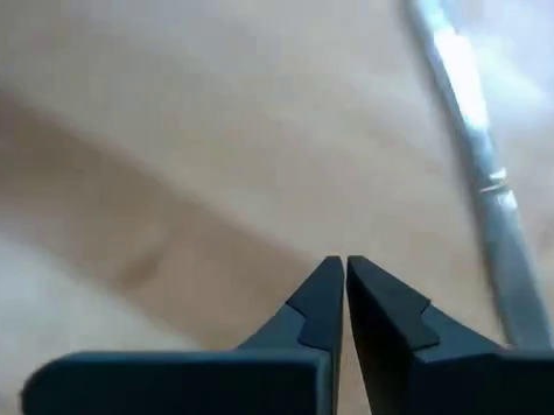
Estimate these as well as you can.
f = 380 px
[request] Guess how far the straight shiny silver table knife near <488, 184> is from the lens. No need to be exact. Write numbers in words.
[reply] Fifteen centimetres
[request] Given 6 centimetres, is the spot at <547, 326> nearer the camera than that?
[reply] Nope
[request] Say the depth of the spot at <146, 32>. No need to be exact. Write numbers in words.
[reply] Sixteen centimetres
[request] Work out how far the spot at <362, 166> is from the camera's viewpoint. No need to be exact. Write numbers in words.
[reply] Fifteen centimetres
[request] The spot at <535, 126>: less than 7 centimetres from camera?
[reply] Nope
